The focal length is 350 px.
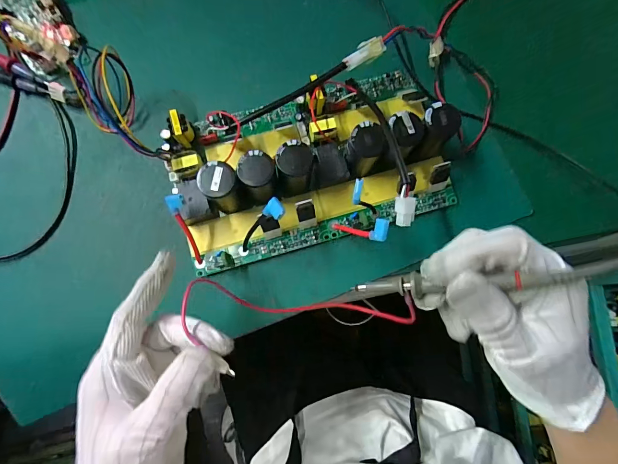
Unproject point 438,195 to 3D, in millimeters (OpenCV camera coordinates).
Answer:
(119, -34, 320)

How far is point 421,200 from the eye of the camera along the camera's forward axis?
1.044ft

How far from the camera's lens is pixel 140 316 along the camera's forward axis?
214 mm

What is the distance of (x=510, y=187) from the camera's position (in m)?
0.323

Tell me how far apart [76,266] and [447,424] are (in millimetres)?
433

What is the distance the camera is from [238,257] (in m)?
0.304

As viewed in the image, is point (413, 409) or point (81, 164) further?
point (413, 409)

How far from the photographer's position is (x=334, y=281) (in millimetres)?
311

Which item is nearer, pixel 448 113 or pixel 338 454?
pixel 448 113

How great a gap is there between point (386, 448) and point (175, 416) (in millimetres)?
272

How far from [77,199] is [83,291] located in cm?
8.2

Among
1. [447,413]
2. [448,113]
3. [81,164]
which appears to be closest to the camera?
[448,113]

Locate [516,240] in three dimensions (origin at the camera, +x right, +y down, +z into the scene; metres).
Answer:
(0.106, 0.004, 0.178)

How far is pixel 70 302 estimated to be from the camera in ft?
1.026

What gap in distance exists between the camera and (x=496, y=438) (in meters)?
0.380

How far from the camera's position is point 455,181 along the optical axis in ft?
1.062

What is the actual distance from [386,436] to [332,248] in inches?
8.92

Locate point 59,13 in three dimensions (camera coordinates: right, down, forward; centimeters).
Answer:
(-23.4, -20.4, 32.8)

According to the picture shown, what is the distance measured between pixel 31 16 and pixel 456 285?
425mm

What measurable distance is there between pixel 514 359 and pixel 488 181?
0.188 m

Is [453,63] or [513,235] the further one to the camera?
[453,63]

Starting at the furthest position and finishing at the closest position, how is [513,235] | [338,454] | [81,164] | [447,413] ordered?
[447,413] → [338,454] → [81,164] → [513,235]

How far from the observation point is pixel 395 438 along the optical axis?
378mm
